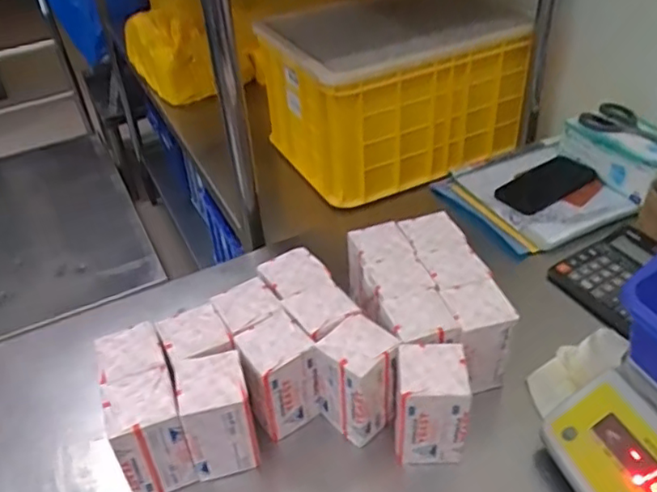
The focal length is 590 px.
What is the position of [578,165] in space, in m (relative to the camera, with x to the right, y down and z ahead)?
(0.435, -0.140, 1.032)

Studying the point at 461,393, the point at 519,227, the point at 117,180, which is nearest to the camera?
the point at 461,393

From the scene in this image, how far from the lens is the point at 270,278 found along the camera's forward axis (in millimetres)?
704

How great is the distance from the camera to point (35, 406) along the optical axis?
730 mm

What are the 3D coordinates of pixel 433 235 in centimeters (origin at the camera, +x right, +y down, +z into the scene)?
(13.3, -1.4, 75.5)

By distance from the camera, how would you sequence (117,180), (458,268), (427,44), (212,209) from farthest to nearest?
(117,180)
(212,209)
(427,44)
(458,268)

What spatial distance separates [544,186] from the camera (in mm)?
1001

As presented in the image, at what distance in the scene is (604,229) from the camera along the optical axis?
0.905 meters

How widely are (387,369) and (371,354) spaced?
0.090 ft

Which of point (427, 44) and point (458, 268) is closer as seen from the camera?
point (458, 268)

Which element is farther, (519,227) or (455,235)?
(519,227)

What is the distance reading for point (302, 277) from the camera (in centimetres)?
69.8

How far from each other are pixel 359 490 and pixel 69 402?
364 mm

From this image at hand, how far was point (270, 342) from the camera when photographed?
629 mm

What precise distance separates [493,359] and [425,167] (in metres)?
0.590

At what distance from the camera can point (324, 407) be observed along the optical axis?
67.5 centimetres

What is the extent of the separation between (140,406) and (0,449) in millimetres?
256

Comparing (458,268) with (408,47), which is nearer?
(458,268)

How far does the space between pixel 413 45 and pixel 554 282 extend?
18.40 inches

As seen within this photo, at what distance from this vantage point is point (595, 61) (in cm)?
115.0

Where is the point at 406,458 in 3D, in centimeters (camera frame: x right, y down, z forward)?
(8.4, 22.8, 63.7)

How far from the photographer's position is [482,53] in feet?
3.619

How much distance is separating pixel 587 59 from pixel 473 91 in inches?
9.08
